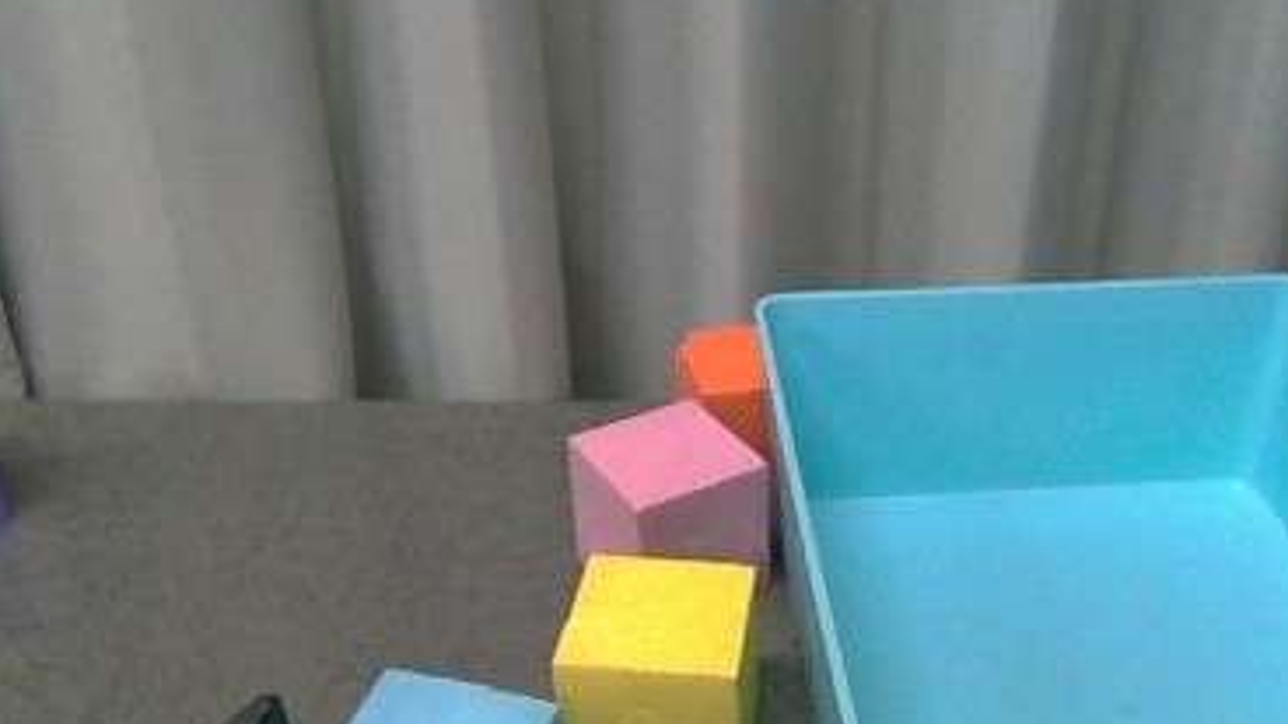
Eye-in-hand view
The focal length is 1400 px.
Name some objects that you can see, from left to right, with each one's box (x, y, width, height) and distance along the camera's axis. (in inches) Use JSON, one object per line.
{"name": "pink cube", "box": [567, 402, 203, 179], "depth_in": 21.0}
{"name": "orange cube", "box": [676, 325, 98, 140], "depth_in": 24.5}

